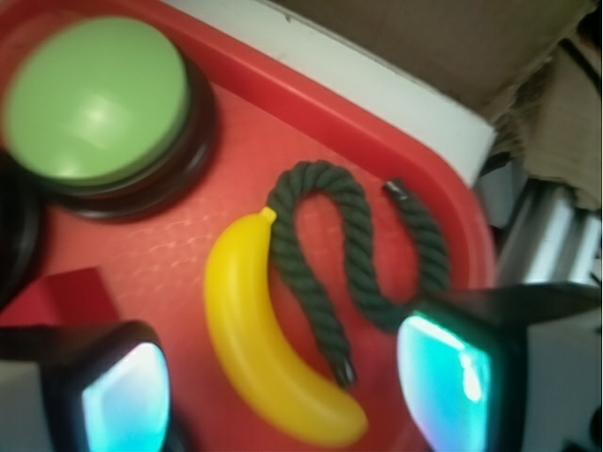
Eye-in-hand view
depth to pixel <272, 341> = 4 in
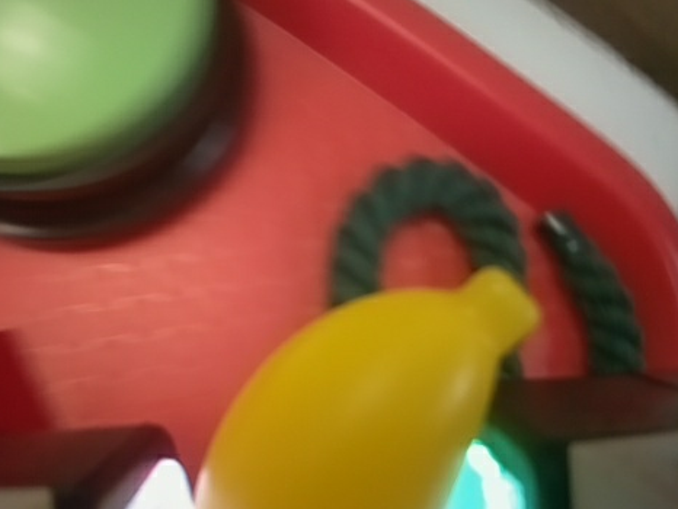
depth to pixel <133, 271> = 4 in
